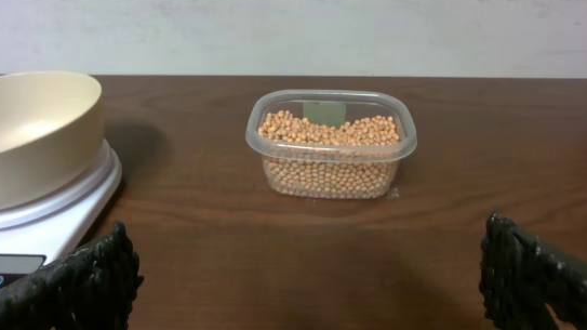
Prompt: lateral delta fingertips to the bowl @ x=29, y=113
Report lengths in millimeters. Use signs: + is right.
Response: -290

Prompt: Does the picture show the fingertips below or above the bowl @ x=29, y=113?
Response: below

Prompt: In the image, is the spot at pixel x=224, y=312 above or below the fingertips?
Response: below

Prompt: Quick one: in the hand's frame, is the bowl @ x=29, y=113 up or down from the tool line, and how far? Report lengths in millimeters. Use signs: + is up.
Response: -62

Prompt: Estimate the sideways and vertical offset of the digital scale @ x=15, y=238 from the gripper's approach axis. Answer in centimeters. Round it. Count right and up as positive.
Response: [-23, -12]

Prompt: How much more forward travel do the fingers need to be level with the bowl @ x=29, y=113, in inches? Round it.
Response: 11

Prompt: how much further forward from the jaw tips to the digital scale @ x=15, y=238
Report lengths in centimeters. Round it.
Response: 15

